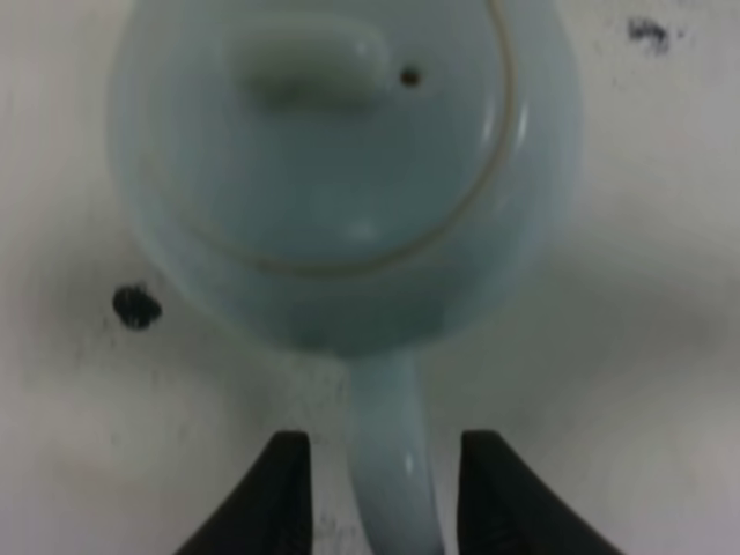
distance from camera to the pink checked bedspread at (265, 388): not in view
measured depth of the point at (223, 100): 17 centimetres
